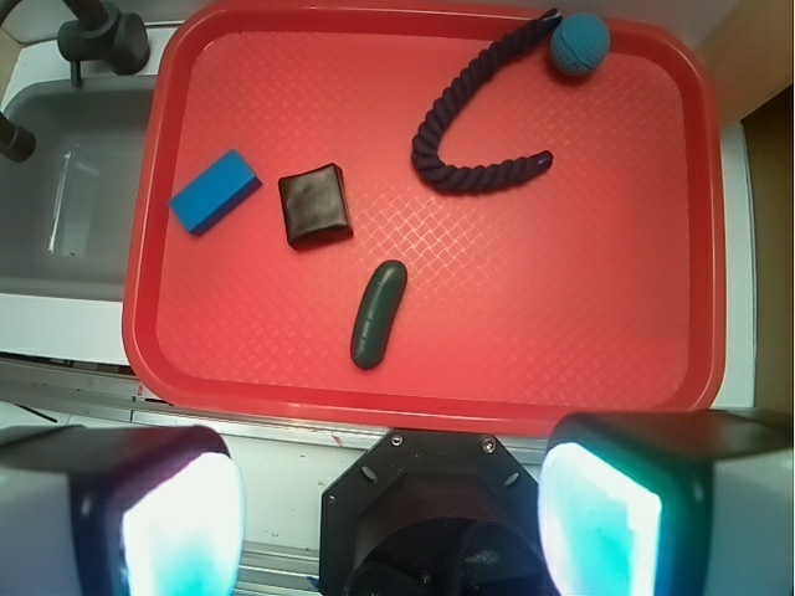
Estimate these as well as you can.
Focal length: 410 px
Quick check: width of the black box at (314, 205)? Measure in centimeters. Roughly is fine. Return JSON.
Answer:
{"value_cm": 4}
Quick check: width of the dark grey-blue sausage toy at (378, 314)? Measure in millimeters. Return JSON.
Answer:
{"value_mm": 24}
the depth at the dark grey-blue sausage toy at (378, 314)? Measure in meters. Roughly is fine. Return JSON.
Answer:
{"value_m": 0.27}
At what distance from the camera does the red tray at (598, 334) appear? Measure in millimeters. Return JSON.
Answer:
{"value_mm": 282}
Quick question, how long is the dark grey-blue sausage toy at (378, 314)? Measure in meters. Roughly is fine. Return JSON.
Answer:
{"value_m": 0.07}
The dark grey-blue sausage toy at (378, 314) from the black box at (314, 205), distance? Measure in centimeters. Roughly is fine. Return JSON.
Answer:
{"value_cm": 9}
